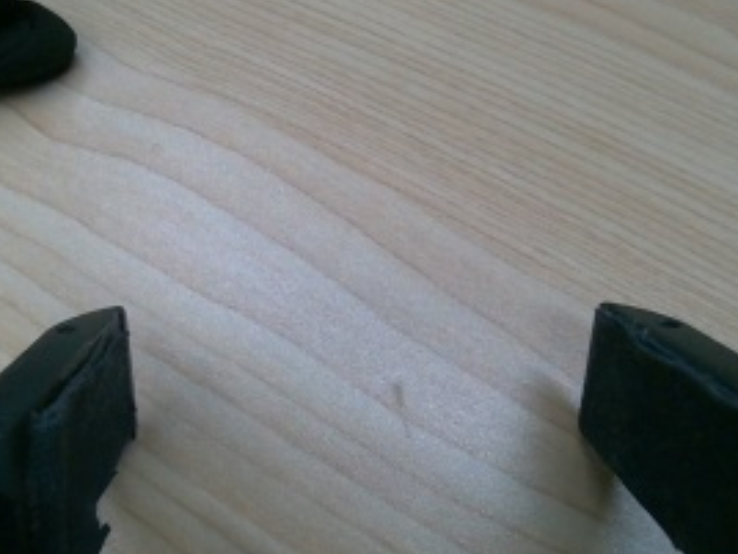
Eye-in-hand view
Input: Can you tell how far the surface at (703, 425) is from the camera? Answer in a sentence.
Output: The estimated depth of the surface at (703, 425) from the camera is 2.7 inches.
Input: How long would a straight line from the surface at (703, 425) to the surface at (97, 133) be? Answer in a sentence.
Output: The surface at (703, 425) and the surface at (97, 133) sit about 4.9 inches from each other.
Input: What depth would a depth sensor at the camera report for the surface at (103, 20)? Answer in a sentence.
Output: The estimated depth of the surface at (103, 20) from the camera is 5.9 inches.
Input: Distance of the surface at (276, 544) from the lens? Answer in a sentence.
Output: From the look of it, the surface at (276, 544) is 3.6 inches from the camera.
